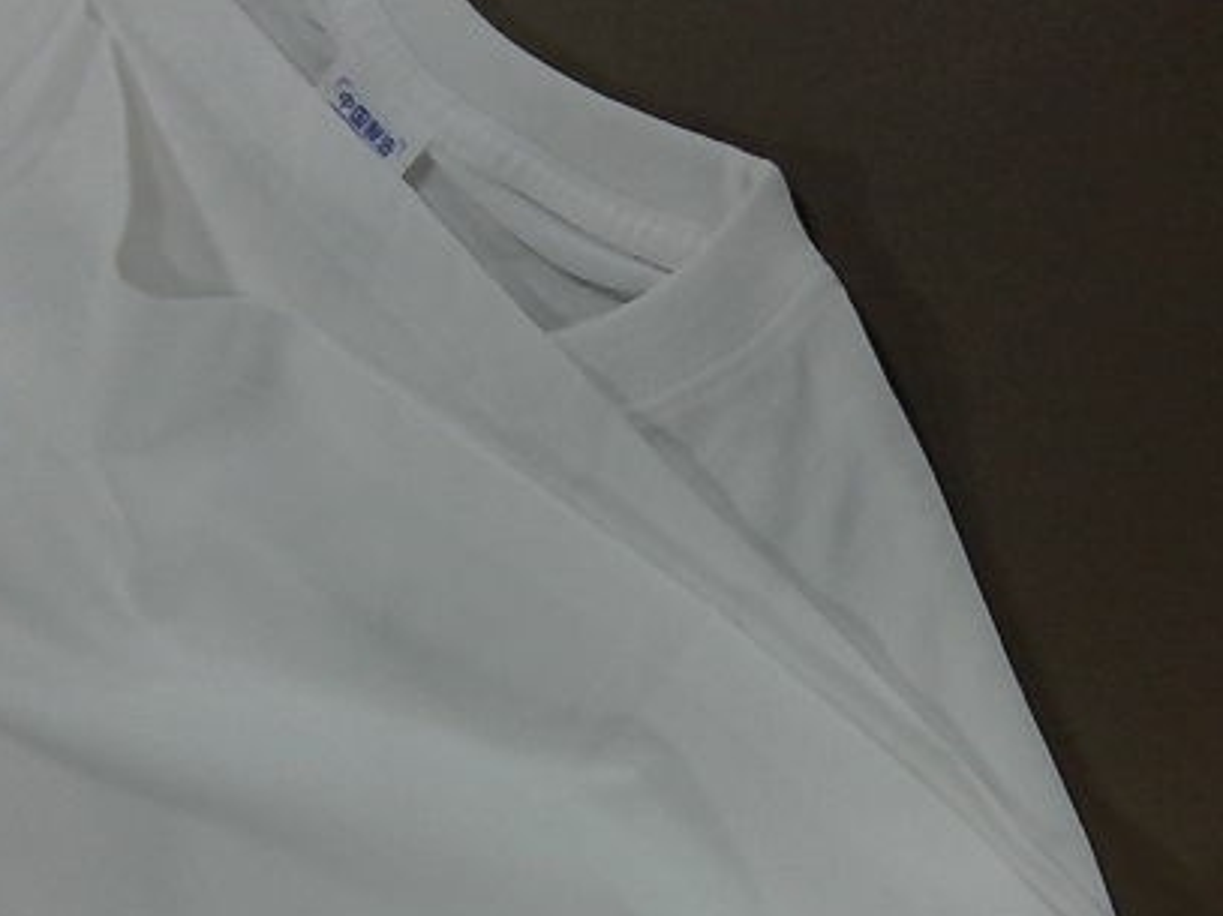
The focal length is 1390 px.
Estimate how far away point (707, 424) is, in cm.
29.0
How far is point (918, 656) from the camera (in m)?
0.28
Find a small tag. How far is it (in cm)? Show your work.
Location: (377, 133)
Opposite edges: (324, 79), (410, 158)
Size in pixels = sqrt((410 - 324)^2 + (158 - 79)^2) = 117 px
Actual size ≈ 2.7 cm
Distance = focal length * actual size / size in pixels = 1390 * 2.7 / 117 = 32.1 cm
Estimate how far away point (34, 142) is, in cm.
34.3
